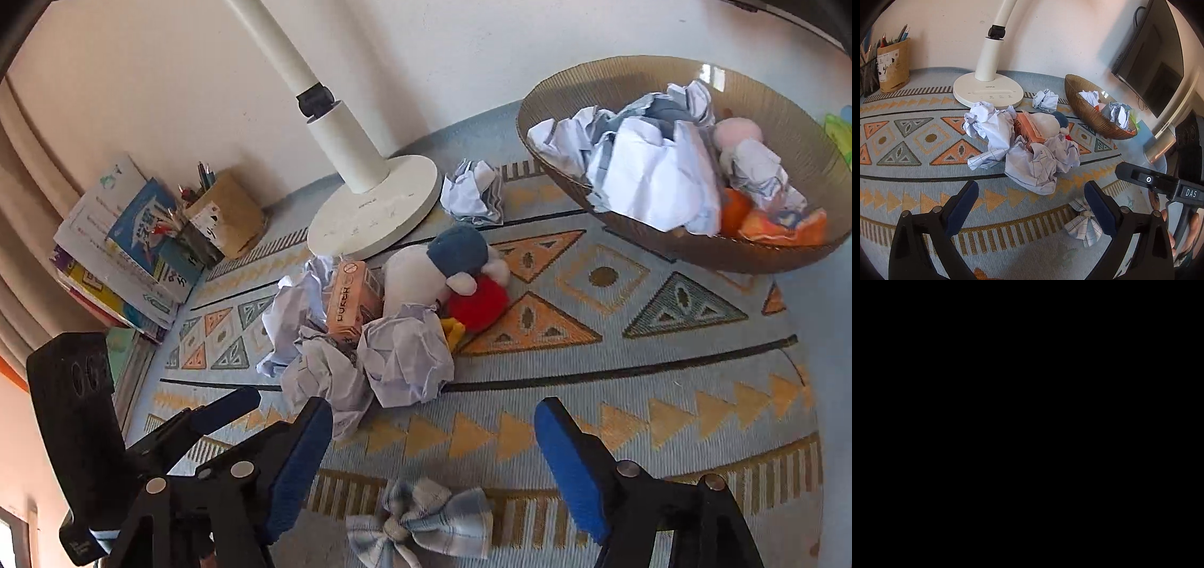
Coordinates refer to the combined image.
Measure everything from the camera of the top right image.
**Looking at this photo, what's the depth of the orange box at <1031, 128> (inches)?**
7 in or so.

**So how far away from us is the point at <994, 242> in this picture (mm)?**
I'd say 104 mm.

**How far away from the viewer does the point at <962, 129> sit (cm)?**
18 cm from the camera.

